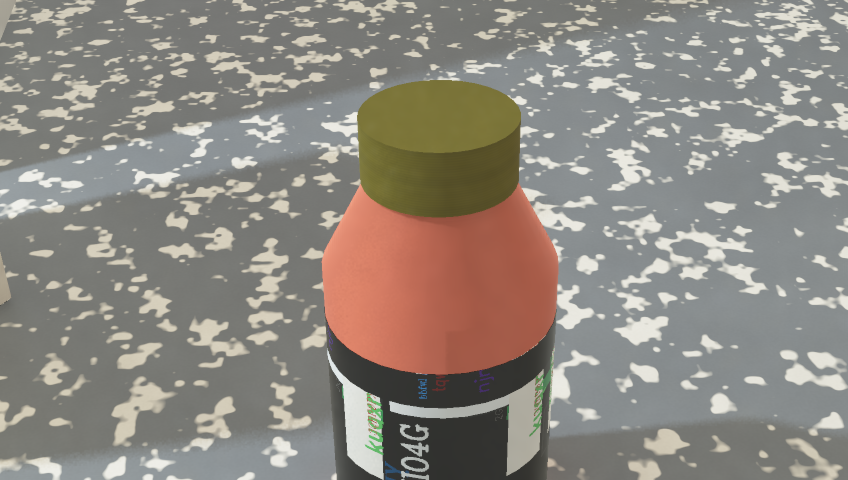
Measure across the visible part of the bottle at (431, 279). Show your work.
Physical size ~ 4.5 cm
Edge pixels: (323, 279), (557, 279)
Size in the image = 557 - 323 = 234 px
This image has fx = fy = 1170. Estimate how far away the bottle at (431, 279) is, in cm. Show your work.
Depth = focal length * physical size / size in the image = 1170 * 4.5 / 234 = 22.5 cm
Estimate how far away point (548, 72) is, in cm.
47.8
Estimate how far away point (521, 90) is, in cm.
46.4
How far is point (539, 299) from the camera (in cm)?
21.9
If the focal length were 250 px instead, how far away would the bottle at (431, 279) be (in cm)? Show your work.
Depth = focal length * physical size / size in the image = 250 * 4.5 / 234 = 4.8 cm
